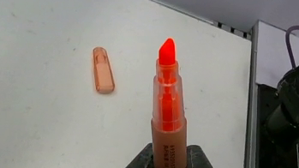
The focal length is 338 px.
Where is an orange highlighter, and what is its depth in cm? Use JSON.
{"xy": [167, 124], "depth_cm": 10.1}
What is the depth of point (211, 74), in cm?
59.6
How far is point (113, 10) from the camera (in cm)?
60.5
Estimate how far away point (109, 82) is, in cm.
49.4
